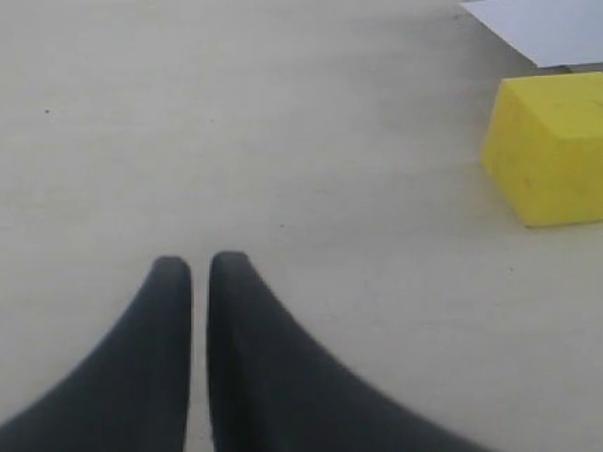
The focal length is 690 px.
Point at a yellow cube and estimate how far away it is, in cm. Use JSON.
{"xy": [569, 138], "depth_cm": 34.2}
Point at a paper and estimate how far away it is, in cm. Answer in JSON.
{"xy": [588, 28], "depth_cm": 49.4}
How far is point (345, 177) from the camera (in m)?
0.412
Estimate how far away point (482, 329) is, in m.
0.320
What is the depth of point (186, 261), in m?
0.110
